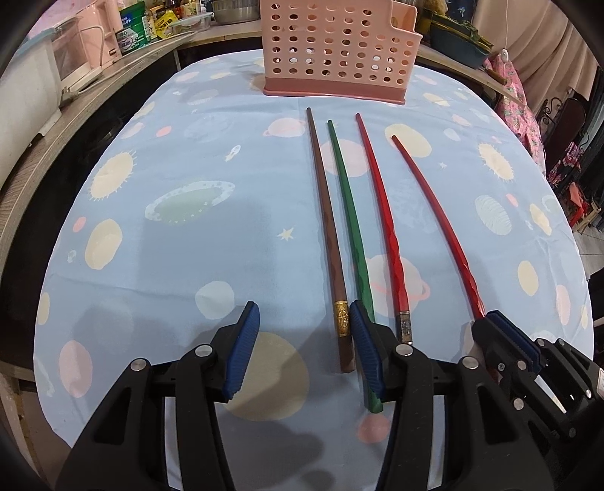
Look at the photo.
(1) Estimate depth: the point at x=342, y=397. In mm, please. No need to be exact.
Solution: About 102 mm.
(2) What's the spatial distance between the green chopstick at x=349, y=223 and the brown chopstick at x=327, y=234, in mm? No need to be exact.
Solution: About 18 mm.
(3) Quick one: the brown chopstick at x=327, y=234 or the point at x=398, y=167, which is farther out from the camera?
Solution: The point at x=398, y=167.
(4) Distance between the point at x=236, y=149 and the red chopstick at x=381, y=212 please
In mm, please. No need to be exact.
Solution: About 132 mm.
